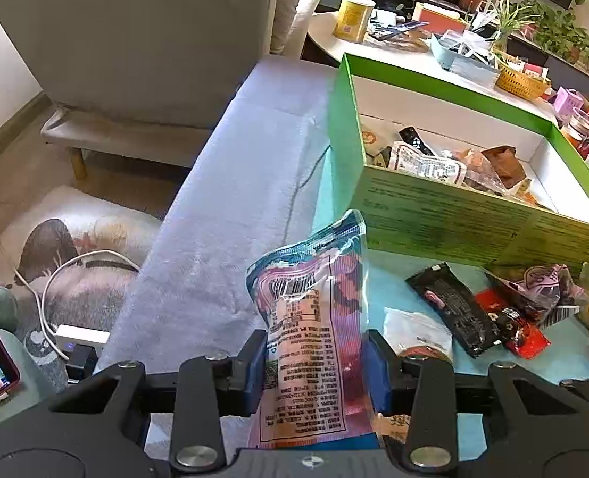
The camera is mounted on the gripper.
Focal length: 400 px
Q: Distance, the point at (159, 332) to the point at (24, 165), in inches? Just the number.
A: 42.1
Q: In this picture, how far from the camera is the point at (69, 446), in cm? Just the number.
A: 5.5
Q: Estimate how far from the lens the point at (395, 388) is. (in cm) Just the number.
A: 9.4
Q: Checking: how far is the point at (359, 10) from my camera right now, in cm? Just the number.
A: 85.1
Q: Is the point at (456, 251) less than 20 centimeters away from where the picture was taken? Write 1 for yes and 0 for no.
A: 0
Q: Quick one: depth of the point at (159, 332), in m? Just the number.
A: 0.203
